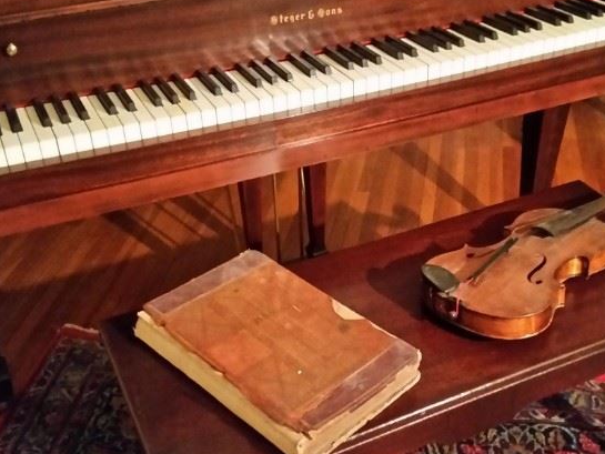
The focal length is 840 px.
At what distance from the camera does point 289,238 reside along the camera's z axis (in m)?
2.50

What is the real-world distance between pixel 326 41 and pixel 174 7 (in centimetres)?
32

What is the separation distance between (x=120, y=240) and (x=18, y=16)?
3.74ft

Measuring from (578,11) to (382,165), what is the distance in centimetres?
112

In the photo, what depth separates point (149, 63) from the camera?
159 cm

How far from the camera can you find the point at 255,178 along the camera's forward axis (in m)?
1.67

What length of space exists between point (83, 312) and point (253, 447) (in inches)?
47.8

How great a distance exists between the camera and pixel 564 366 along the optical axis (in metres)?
1.27

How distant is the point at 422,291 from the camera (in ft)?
4.50

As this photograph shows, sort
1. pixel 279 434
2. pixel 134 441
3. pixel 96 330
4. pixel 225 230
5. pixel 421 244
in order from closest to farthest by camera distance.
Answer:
pixel 279 434 → pixel 421 244 → pixel 134 441 → pixel 96 330 → pixel 225 230

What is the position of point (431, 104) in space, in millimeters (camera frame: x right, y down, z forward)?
(255, -242, 1660)

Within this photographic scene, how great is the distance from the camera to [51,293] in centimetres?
231

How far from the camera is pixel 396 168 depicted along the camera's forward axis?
284cm

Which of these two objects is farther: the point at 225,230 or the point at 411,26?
the point at 225,230

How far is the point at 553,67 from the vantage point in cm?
173

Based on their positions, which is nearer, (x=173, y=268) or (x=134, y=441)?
(x=134, y=441)

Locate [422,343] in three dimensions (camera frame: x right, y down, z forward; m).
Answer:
(0.18, 0.18, 1.28)

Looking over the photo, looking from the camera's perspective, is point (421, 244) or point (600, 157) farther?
point (600, 157)

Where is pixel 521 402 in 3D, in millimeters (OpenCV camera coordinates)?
(339, 272, 1287)

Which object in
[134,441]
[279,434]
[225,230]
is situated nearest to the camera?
[279,434]

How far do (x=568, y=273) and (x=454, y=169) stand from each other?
1469 mm

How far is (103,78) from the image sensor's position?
158 cm

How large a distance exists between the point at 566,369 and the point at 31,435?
3.83 ft
